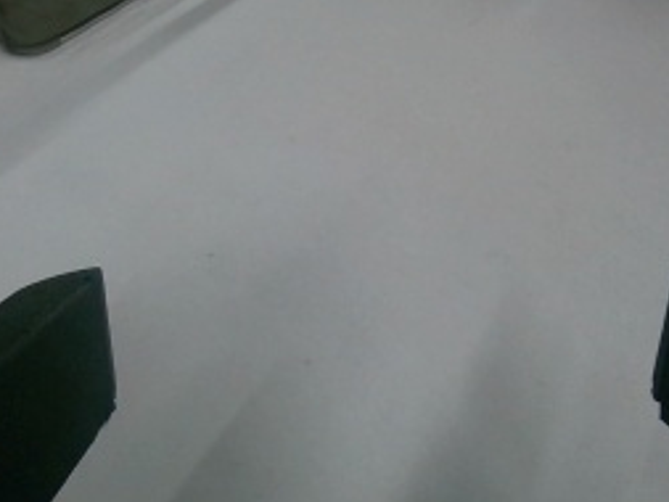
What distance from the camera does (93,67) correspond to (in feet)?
0.643

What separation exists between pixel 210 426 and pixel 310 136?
0.099m

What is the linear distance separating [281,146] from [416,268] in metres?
0.060

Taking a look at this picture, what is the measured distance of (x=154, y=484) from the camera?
0.385 ft

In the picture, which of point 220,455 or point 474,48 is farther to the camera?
point 474,48

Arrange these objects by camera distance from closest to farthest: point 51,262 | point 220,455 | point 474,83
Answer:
point 220,455 < point 51,262 < point 474,83

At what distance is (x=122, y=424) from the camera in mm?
124

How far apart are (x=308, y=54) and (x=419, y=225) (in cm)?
8.7

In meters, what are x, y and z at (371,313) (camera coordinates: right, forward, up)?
(0.009, 0.148, -0.016)

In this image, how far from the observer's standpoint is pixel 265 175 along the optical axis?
174 millimetres

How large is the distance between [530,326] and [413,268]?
0.034m

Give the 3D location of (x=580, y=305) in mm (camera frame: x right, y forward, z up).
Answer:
(67, 157, -15)

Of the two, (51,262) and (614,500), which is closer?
(614,500)

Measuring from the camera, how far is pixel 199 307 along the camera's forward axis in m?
0.143

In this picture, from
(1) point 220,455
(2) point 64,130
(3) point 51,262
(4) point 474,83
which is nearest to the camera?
(1) point 220,455

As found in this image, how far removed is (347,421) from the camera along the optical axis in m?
0.130

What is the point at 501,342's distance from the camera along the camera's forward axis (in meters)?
0.147

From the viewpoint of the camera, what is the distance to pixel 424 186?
178 millimetres

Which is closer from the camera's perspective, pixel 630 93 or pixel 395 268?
pixel 395 268

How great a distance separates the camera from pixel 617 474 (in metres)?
0.129

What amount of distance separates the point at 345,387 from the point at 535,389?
0.153 ft

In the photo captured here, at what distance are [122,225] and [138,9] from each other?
108 millimetres

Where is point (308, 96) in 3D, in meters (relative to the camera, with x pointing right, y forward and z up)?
(-0.009, 0.199, 0.054)
